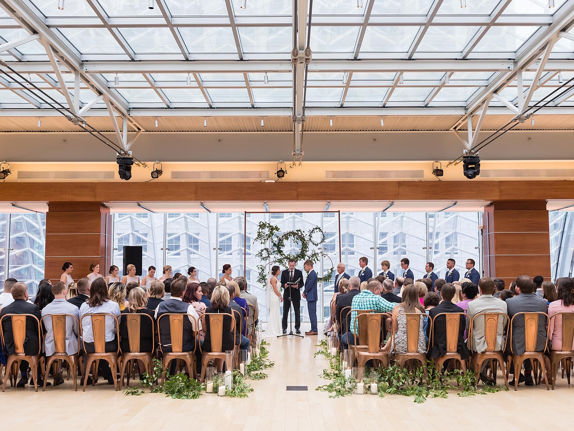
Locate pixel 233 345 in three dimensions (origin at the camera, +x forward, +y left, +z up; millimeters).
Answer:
(6057, 636, -1549)

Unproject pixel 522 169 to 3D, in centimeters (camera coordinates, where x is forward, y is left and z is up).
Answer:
(1231, -573, 112)

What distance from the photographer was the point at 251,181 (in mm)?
12455

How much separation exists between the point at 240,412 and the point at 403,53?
5.71 m

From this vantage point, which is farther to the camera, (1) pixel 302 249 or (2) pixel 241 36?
(1) pixel 302 249

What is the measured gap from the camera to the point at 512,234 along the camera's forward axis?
1244 centimetres

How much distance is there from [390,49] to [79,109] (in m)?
6.03

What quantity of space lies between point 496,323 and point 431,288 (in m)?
4.57

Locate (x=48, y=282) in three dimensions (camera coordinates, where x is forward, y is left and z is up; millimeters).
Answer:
(7045, 3293, -926)

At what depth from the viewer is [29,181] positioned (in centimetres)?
1245

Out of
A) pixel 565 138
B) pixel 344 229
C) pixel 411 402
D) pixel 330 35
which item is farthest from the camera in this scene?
pixel 344 229

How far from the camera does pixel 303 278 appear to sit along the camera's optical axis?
41.4 feet

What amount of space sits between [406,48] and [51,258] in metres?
9.74

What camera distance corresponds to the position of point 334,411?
16.8 feet

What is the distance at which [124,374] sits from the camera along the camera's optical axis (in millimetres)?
6337

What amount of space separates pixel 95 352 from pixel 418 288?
12.4 ft

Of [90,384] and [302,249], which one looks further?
[302,249]

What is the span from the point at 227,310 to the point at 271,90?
15.9 feet

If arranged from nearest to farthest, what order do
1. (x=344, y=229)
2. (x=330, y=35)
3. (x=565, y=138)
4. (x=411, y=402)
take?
1. (x=411, y=402)
2. (x=330, y=35)
3. (x=565, y=138)
4. (x=344, y=229)

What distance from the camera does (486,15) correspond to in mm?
6638

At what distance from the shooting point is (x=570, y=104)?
33.1 ft

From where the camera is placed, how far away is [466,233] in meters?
15.3

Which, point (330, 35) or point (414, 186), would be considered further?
point (414, 186)
